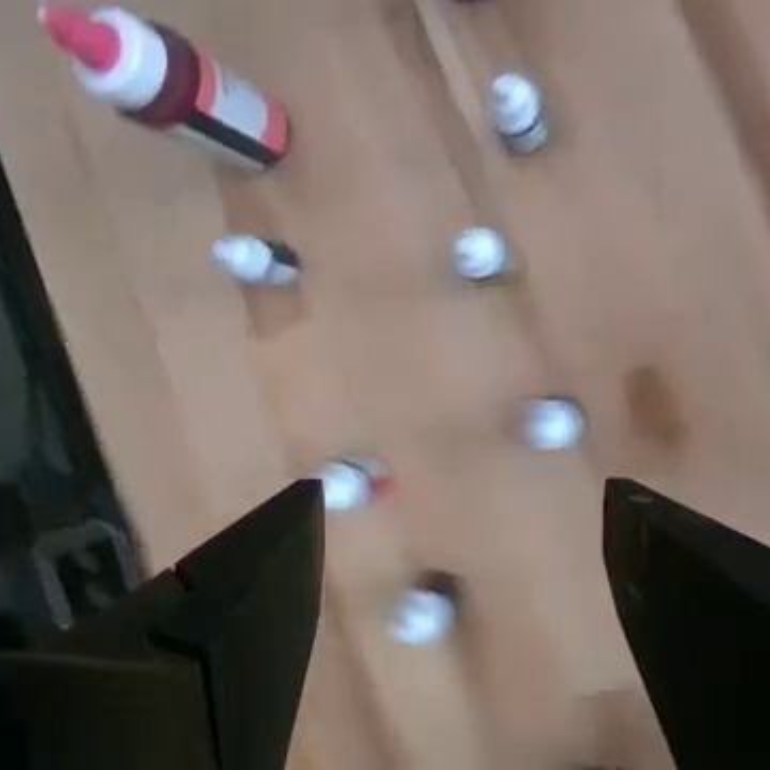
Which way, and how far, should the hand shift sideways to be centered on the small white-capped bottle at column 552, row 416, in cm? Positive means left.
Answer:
-4.0
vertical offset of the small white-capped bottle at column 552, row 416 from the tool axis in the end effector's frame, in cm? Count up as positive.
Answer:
-3.8
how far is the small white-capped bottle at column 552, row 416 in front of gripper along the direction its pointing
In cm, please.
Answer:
12.5
